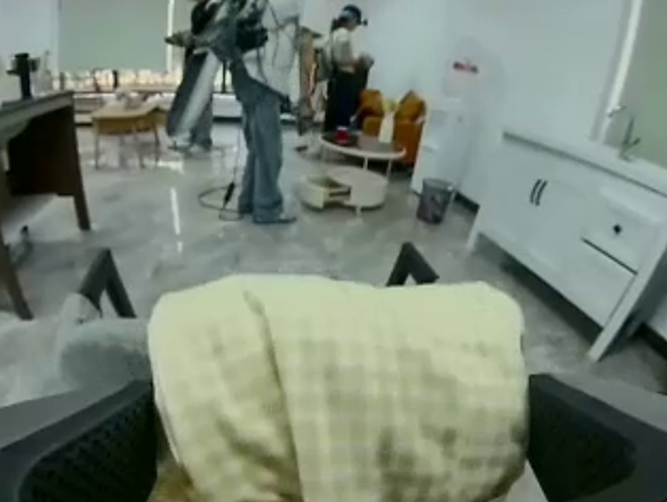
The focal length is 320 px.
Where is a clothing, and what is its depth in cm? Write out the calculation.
Pixel: (260, 194)
Endpoints: (256, 80), (263, 223)
Size in pixels = √((263 - 256)² + (223 - 80)²) = 143 px
Real size ≈ 76.6 cm
Depth = focal length · real size / size in pixels = 320 · 76.6 / 143 = 171.4 cm
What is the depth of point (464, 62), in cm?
217.2
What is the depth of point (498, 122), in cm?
222.1
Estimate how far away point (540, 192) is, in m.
1.398
